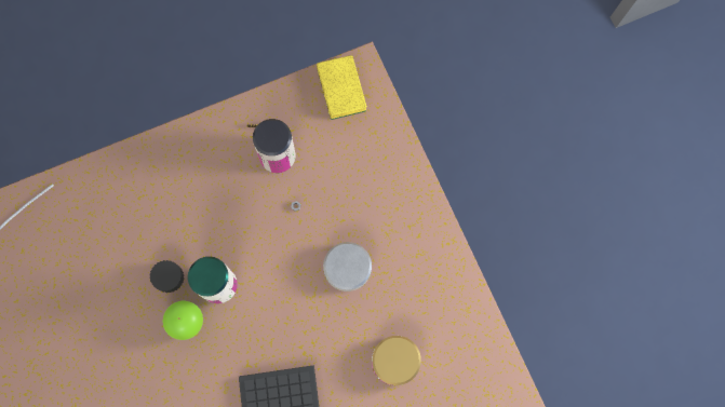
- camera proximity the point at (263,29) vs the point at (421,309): the point at (421,309)
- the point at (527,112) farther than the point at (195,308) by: 1.00 meters
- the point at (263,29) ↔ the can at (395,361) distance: 1.34 meters
